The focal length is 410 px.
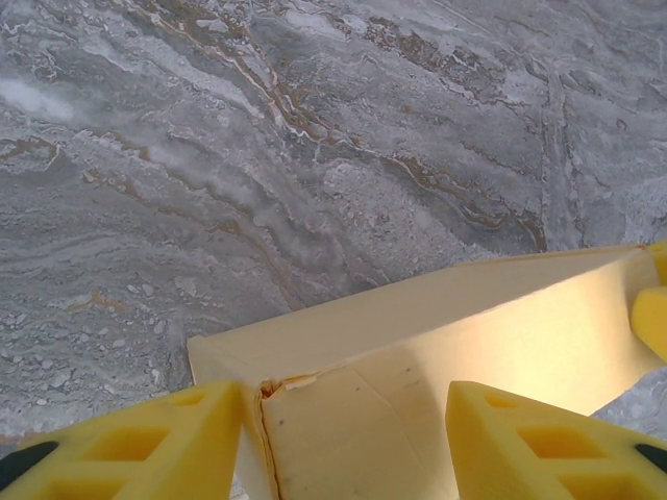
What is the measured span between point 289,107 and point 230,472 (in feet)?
0.620

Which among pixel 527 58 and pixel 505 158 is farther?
pixel 527 58

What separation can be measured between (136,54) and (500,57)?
0.262 m

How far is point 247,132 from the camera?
212mm

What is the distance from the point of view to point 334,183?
0.740 feet

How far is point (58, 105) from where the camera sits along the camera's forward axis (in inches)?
7.00

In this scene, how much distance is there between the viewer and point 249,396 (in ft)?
0.277

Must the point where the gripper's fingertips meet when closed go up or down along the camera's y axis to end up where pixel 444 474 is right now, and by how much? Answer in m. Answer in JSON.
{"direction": "down", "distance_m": 0.019}

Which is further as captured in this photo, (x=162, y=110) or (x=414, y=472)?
(x=162, y=110)

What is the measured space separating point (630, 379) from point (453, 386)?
0.283 feet

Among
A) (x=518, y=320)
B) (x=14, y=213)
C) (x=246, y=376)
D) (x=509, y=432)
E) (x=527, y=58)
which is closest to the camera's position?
(x=509, y=432)

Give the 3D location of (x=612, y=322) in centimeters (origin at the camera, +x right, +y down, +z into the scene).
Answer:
(8.9, 2.3, 13.2)

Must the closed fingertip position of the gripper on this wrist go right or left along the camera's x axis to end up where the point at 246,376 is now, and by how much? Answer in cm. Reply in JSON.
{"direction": "left", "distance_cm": 2.2}

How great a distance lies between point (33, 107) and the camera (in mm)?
173

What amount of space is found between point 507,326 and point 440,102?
20.7 cm

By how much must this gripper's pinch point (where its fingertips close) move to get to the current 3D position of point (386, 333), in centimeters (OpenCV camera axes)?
(1.1, -1.4, 1.2)

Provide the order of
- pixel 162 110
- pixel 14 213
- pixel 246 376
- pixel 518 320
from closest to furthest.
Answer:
pixel 246 376, pixel 518 320, pixel 14 213, pixel 162 110

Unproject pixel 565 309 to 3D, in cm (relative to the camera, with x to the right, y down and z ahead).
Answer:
(6.8, 1.8, 12.2)

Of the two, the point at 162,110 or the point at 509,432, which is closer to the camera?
the point at 509,432

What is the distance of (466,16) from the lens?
1.031 feet

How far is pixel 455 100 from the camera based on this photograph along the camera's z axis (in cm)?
28.4

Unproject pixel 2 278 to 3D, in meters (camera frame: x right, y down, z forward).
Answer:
(-0.128, 0.011, 0.154)

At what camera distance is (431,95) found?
0.903 ft

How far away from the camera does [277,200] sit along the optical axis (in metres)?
0.209

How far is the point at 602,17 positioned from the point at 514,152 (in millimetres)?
240

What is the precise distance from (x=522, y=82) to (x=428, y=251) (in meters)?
0.182

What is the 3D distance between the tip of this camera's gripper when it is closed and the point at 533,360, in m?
0.058
